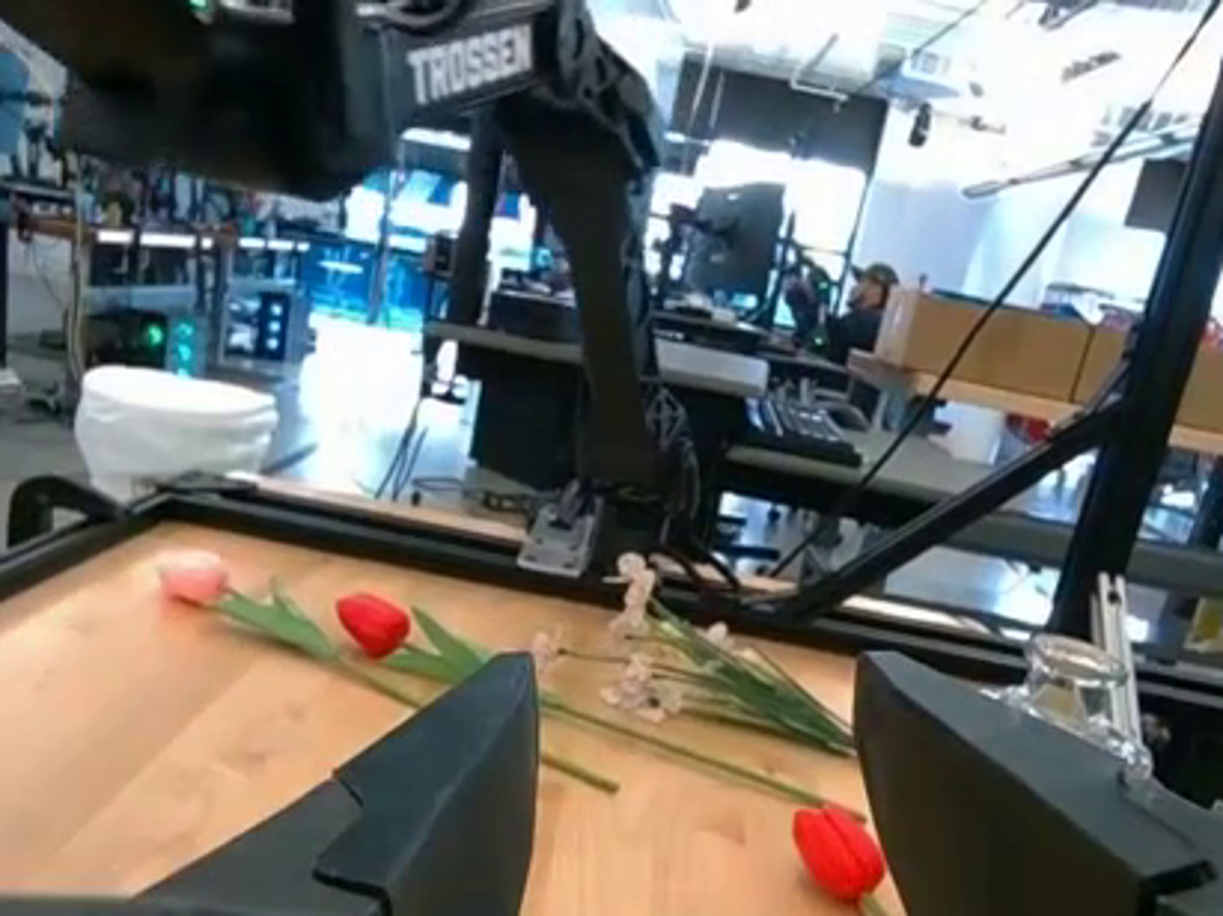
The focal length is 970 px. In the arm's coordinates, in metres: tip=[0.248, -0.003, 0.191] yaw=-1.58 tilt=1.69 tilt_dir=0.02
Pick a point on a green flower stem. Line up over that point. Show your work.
Green flower stem: at (870, 905)
Spot straight below the gripper: below the image
Error right in the image ≈ 0.145 m
Error up in the image ≈ 0.291 m
Image right, in the arm's axes = (cos(yaw), sin(yaw)) = (cos(-1.58), sin(-1.58)) = (-0.009, -1.000)
Image up, in the arm's axes = (-sin(yaw), cos(yaw)) = (1.000, -0.009)
Move = error right · image right + error up · image up = 0.145 · (-0.009, -1.000) + 0.291 · (1.000, -0.009) = (0.290, -0.148) m
New position = tip + move = (0.248, -0.003) + (0.290, -0.148) = (0.538, -0.151) m
Length of the move = √(0.290² + (-0.148)²) = 0.326 m
Lined up before moving (within 0.02 m)? 0.326 ≥ 0.02, so no
